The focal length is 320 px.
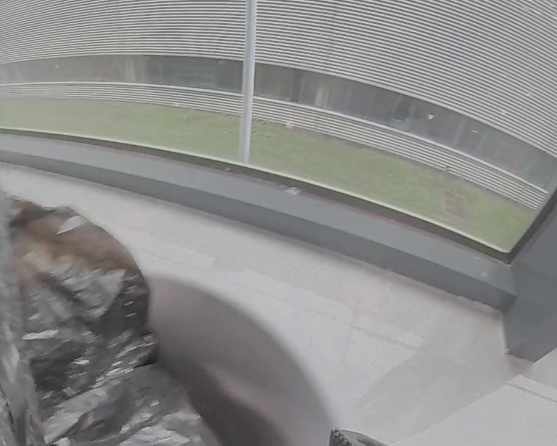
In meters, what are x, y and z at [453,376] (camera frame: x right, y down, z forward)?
(0.250, 0.192, 0.397)

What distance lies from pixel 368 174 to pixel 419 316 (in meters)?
0.229

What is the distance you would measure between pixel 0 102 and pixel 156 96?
0.469 meters

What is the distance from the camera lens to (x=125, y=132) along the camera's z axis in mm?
582

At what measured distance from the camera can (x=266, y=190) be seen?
539 mm

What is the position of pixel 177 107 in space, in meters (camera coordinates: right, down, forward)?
(-0.168, -0.209, 0.534)

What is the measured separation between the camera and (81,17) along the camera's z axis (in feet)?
1.478

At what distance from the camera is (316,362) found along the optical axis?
37.8cm

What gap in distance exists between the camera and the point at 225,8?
427 mm

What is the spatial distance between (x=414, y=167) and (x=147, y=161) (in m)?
0.458

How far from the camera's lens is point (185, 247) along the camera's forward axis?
0.479 meters

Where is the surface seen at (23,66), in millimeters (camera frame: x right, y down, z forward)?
(-519, -378, 516)

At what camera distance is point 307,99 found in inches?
19.18

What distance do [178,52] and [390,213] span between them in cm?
42.8

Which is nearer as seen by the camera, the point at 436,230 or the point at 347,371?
the point at 347,371

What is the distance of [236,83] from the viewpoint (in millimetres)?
494

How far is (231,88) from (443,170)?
350mm

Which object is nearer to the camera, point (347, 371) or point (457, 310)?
point (347, 371)

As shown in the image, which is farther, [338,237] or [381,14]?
[338,237]

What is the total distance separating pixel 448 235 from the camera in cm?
52.9

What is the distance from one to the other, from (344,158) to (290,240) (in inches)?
6.13
